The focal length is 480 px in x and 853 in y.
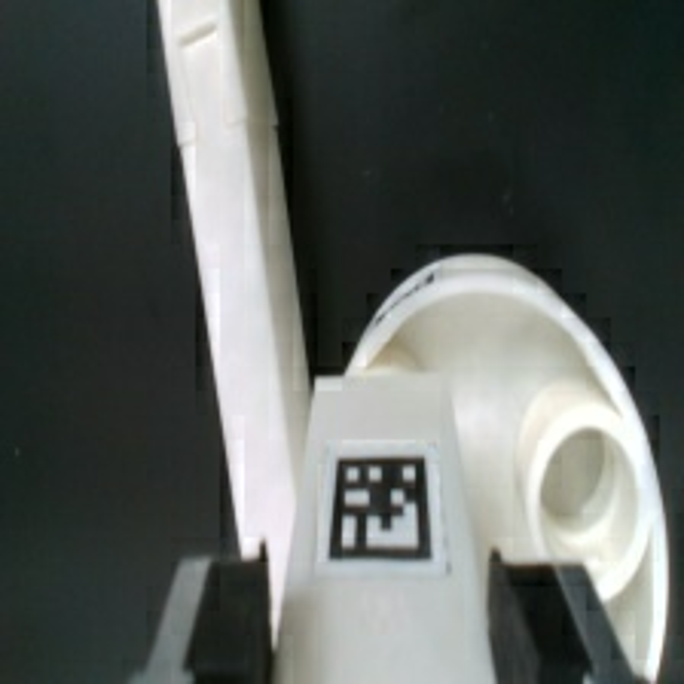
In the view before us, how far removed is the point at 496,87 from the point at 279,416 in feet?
0.30

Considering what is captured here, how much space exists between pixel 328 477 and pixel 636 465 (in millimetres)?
98

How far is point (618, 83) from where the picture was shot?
5.91 inches

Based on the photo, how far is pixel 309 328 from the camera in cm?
17.6

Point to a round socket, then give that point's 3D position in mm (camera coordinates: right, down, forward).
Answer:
(581, 477), at (76, 26, 156)

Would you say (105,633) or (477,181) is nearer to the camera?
(477,181)

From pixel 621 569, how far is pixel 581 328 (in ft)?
0.14

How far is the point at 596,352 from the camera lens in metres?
0.14

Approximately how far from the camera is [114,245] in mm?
186

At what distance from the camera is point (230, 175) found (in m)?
0.14

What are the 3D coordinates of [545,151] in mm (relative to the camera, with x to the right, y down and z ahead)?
(64, -34, 156)

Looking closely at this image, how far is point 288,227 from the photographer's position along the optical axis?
0.17 metres

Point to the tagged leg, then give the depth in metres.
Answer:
(380, 490), 0.096 metres

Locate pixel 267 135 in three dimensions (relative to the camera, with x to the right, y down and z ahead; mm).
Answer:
(-26, -37, 159)

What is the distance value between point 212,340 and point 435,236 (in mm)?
76

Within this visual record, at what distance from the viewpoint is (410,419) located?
0.352 ft

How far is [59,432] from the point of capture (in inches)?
7.83

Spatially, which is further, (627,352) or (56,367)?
(56,367)
